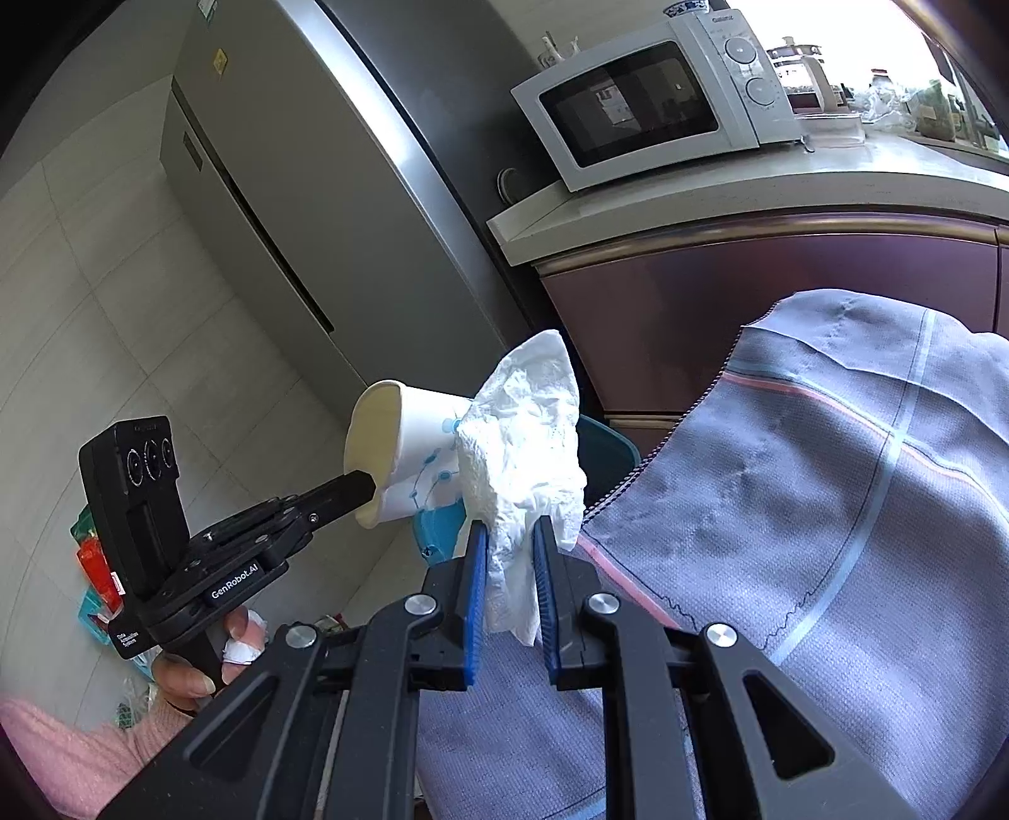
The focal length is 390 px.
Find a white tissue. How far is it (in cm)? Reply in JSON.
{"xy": [516, 436], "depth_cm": 12.6}
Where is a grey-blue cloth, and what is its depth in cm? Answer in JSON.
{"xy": [825, 508], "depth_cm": 13.3}
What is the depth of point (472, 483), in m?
0.12
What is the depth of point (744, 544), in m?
0.15
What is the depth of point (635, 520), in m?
0.19
